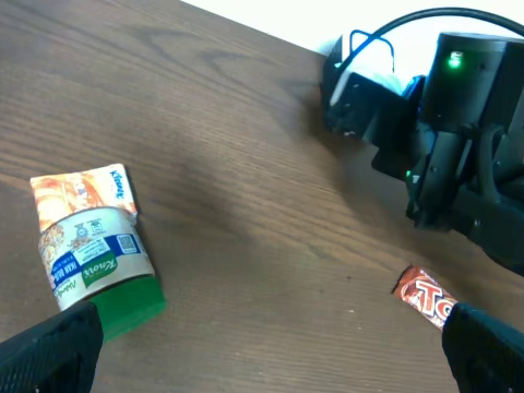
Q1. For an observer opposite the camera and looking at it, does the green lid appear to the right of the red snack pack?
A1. yes

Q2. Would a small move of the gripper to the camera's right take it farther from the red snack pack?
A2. no

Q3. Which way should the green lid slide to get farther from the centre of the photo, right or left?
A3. left

